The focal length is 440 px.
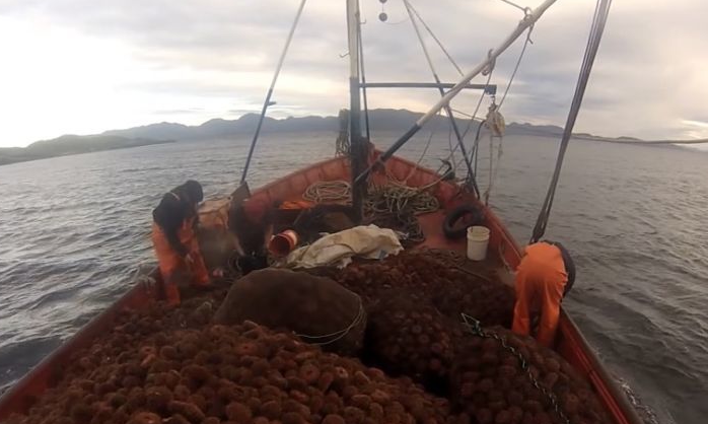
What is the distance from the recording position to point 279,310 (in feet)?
10.7

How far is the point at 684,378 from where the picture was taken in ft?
21.2

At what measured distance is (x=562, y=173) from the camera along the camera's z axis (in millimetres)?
36675

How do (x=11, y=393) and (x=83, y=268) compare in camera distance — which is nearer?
(x=11, y=393)

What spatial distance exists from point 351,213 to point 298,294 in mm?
4100

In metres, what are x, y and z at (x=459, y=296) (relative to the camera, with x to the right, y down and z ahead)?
(1.10, 0.88, 4.41)

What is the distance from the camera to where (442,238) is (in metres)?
7.25

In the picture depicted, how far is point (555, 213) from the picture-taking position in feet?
61.1

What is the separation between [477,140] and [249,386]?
6.36 meters

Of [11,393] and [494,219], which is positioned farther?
[494,219]

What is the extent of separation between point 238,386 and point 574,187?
30.0m

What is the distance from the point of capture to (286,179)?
9.78 metres

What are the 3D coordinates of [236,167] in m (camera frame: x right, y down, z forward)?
(-10.35, -3.89, 40.01)

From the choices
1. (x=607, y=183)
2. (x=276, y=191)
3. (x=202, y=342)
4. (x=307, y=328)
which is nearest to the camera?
(x=202, y=342)

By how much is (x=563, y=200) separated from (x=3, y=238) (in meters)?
25.1

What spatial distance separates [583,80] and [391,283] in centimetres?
275

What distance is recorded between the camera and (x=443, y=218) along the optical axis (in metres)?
8.17

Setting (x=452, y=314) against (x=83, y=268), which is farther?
(x=83, y=268)

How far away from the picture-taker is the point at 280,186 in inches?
379

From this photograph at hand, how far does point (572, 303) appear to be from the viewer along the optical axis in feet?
29.4

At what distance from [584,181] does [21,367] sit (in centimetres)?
3391

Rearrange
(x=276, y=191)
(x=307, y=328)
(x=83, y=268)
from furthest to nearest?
(x=83, y=268) → (x=276, y=191) → (x=307, y=328)

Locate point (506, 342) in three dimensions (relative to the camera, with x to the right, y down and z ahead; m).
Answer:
(1.14, 0.97, 3.12)
